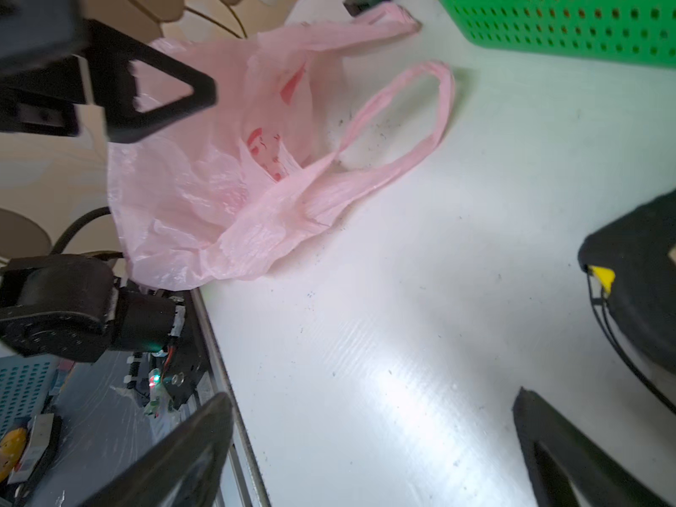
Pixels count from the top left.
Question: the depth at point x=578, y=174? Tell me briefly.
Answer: Approximately 14.0 cm.

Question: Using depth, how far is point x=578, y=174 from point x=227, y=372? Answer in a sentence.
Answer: My estimate is 33.5 cm.

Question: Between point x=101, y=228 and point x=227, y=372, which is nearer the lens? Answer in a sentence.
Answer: Point x=227, y=372 is closer.

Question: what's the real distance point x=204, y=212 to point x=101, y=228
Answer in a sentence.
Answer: They're about 40.5 cm apart.

